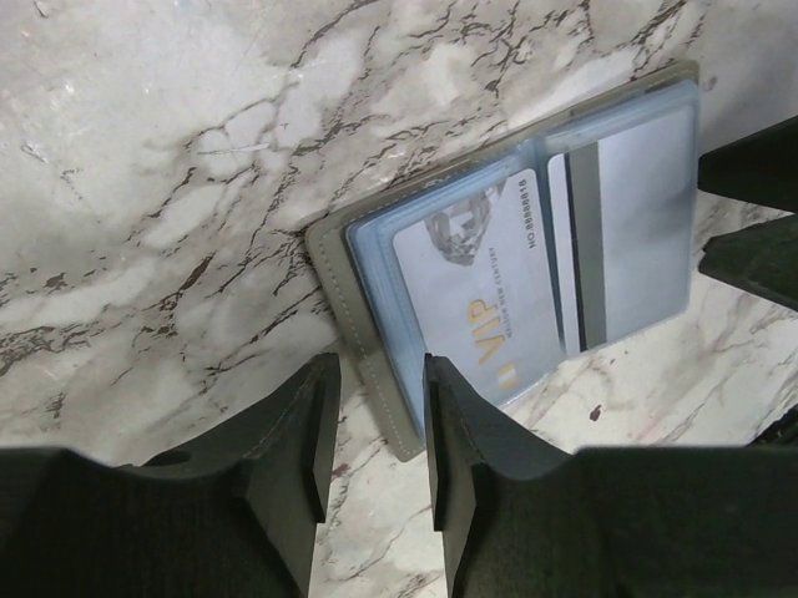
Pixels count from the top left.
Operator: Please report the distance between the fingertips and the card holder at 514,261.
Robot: Approximately 6.0cm
